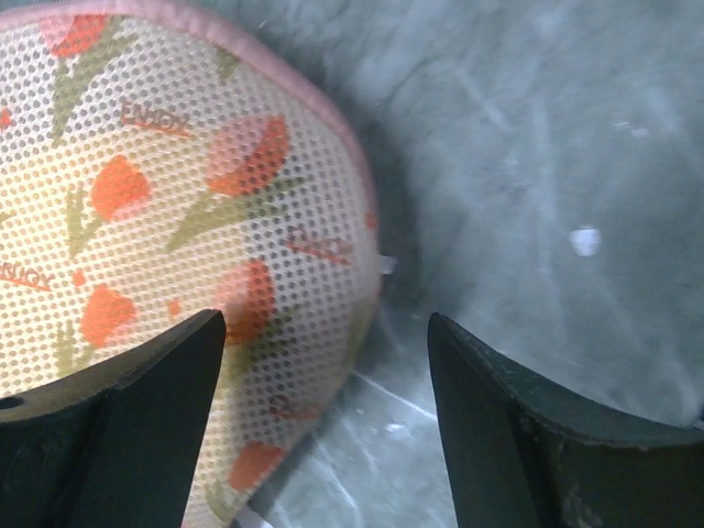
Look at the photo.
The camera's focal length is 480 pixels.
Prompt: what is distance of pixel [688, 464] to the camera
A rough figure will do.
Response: 4 cm

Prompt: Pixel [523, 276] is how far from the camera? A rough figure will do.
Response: 18 cm

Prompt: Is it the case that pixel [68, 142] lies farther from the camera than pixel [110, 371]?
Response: Yes

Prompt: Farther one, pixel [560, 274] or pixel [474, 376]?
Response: Pixel [560, 274]

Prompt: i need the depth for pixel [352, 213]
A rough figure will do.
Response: 15 cm

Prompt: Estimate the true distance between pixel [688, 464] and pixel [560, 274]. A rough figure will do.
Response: 15 cm

